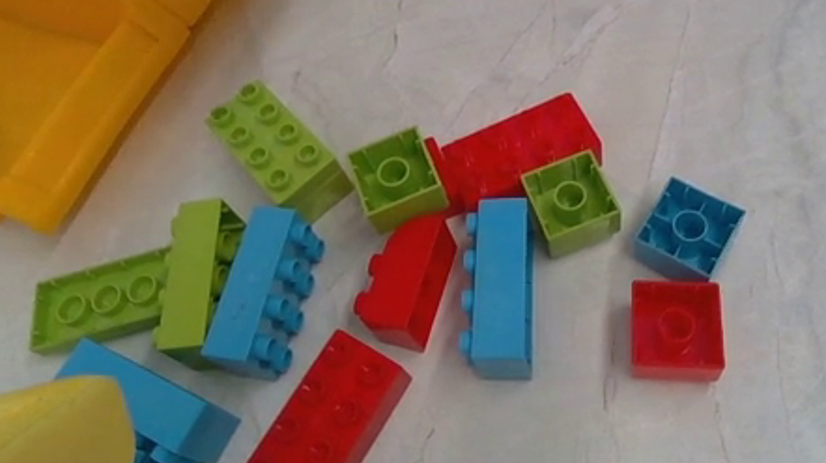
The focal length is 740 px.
Does the blue brick seen at 256,322 have to be shifted right or left in the frame to come in line with the gripper?
(A) right
(B) left
Answer: A
Please say whether the blue lego seen at 496,342 appears left or right of the blue brick seen at 256,322 in the photo.
(A) right
(B) left
Answer: A
Out of reach or not: with a 0.6 meters straight-line reach from the fingertips, is the lime brick seen at 294,165 out of reach?
(A) No
(B) Yes
Answer: A
In the image, should the blue lego seen at 496,342 move up or down to reach the lime brick seen at 294,165?
(A) down
(B) up
Answer: B
The blue brick seen at 256,322 stays where it is. Does the lime brick seen at 294,165 need to move up or down in the image to get there?
(A) down
(B) up
Answer: A
